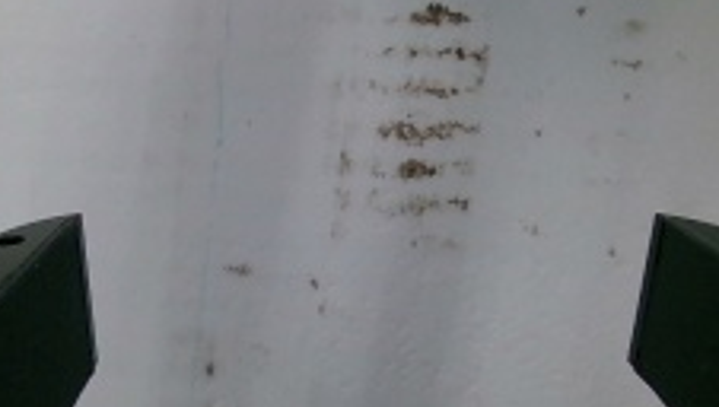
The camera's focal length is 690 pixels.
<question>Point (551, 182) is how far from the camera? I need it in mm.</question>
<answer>Approximately 201 mm.</answer>
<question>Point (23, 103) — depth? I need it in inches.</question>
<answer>Approximately 8.4 in.</answer>
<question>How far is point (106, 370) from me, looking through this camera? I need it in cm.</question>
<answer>Approximately 20.7 cm.</answer>
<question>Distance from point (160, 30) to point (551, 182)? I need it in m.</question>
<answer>Approximately 0.125 m.</answer>
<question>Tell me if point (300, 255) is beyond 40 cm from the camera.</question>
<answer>No.</answer>
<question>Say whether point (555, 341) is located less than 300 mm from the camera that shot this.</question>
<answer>Yes.</answer>
